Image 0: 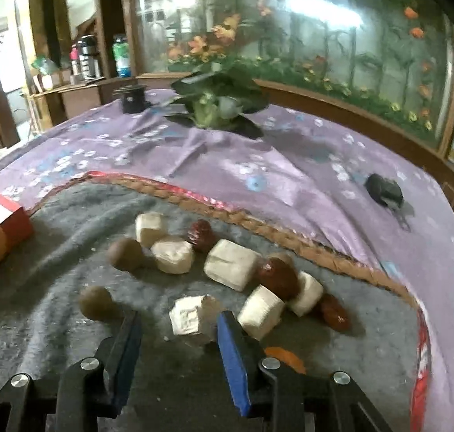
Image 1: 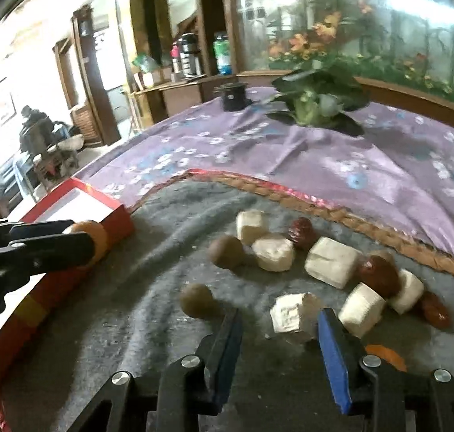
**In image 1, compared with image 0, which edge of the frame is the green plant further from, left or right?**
left

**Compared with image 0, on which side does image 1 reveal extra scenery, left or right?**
left

